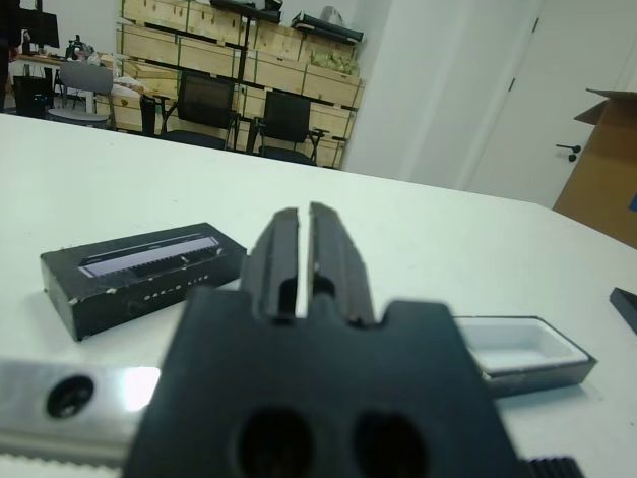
The spot at 621,462 lies at roughly 16.4 centimetres from the camera.
The z-distance from the camera to the spot at 331,124 is 283.1 centimetres.
As for the spot at 275,199 and the spot at 295,172, the farther away is the spot at 295,172.
Measured from the camera, the spot at 435,60 is 254.0 centimetres away.
The actual distance between the spot at 108,146 and the spot at 331,124 is close to 258.3 centimetres.
The actual distance between the spot at 295,172 and the spot at 563,54 is close to 262.3 centimetres.
Measured from the camera, the spot at 563,54 is 213.1 centimetres away.
The spot at 108,146 sits 46.4 centimetres from the camera.
